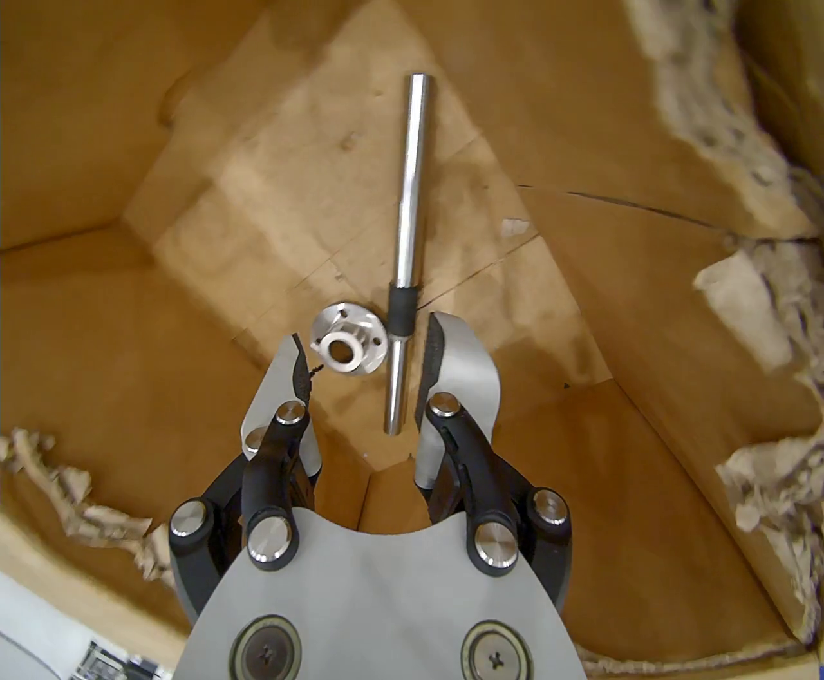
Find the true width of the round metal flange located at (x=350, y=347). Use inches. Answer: Roughly 2.2 in.
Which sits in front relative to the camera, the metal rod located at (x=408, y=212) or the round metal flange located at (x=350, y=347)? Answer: It's the metal rod.
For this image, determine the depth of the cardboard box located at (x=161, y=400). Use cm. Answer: About 18.2 cm from the camera.
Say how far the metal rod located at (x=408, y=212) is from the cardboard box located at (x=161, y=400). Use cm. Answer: Best guess: 17.7 cm.
